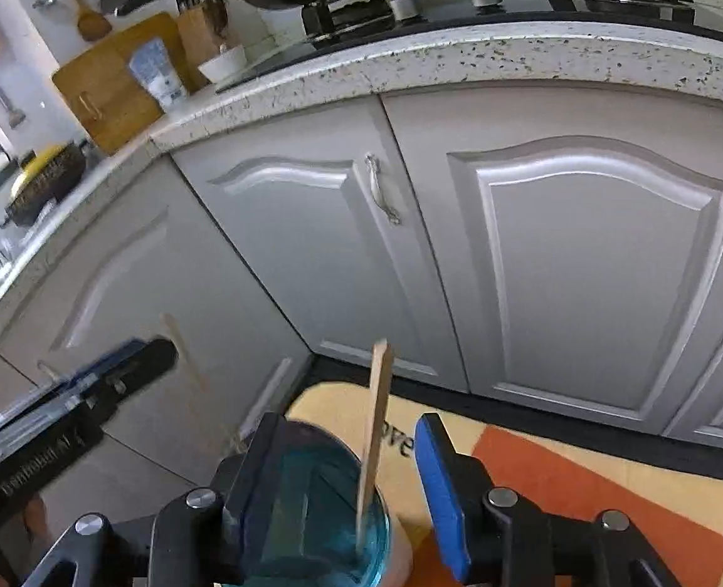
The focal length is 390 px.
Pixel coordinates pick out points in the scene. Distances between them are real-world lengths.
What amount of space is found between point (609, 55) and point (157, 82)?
910 mm

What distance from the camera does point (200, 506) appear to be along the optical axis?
0.228 ft

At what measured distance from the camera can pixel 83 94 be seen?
639mm

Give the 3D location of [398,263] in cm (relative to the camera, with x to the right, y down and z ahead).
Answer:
(5.7, -4.6, 59.0)

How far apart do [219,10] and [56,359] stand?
0.840 m

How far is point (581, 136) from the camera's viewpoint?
0.306 metres

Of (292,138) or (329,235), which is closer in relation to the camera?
(292,138)

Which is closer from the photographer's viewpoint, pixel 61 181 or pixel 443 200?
pixel 443 200

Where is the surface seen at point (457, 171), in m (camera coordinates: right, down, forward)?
(0.109, -0.139, 0.415)

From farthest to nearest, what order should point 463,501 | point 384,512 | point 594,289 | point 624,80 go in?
point 594,289 → point 624,80 → point 384,512 → point 463,501

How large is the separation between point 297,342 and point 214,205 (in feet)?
1.458

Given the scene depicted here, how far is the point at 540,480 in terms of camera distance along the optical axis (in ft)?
0.858

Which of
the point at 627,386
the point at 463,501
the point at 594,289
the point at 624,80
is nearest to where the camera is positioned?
the point at 463,501

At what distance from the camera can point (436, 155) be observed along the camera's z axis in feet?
1.345

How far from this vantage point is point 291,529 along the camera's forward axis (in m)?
0.212

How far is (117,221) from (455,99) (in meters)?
0.558

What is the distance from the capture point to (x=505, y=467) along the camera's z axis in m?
0.281

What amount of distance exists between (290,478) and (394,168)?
0.361m

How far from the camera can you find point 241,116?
453 mm

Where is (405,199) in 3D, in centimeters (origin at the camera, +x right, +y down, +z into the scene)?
(5.6, -12.0, 48.3)

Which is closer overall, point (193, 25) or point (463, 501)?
point (463, 501)

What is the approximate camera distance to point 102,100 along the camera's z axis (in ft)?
2.228

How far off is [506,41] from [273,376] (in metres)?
0.880
